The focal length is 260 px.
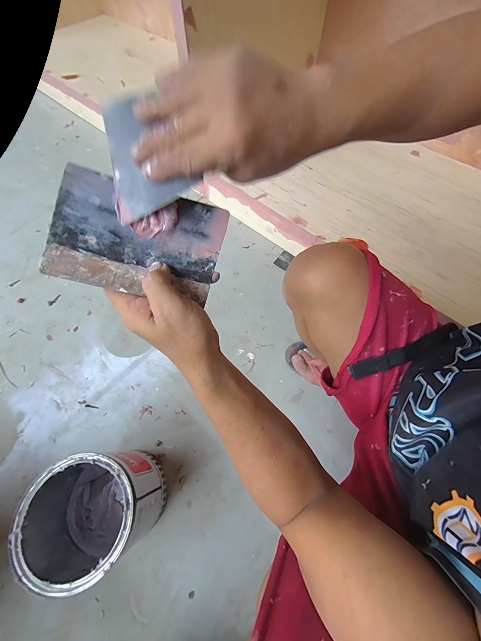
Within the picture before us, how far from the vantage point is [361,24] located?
802mm

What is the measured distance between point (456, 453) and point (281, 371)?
460 millimetres

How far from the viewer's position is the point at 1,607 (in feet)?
1.522

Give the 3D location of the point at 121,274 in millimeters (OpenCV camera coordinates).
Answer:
(-100, -39, 218)

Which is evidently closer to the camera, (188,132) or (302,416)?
(188,132)

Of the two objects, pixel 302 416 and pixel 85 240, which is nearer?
pixel 85 240

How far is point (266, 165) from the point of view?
205mm

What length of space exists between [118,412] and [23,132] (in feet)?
4.158

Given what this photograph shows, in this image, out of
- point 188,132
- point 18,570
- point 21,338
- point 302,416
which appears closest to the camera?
point 188,132

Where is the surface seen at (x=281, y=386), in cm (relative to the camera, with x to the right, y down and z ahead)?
(10.3, 16.6, 64.9)

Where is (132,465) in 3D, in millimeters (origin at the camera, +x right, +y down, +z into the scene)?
(-182, 244, 438)

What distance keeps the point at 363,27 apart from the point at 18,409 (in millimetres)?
1448

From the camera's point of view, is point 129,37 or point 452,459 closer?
point 452,459

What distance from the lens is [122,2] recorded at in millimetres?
1207

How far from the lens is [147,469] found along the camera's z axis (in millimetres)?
479

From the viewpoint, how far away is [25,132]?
1.087 m

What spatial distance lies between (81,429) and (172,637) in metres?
0.420

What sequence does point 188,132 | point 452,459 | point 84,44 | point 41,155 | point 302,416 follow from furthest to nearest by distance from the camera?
1. point 84,44
2. point 41,155
3. point 302,416
4. point 452,459
5. point 188,132

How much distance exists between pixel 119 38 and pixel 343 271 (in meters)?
1.746

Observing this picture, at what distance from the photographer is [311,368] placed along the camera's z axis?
62.4 cm

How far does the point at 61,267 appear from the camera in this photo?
0.203 meters

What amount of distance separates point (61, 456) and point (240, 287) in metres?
0.598

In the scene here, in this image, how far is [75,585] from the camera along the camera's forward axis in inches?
13.01
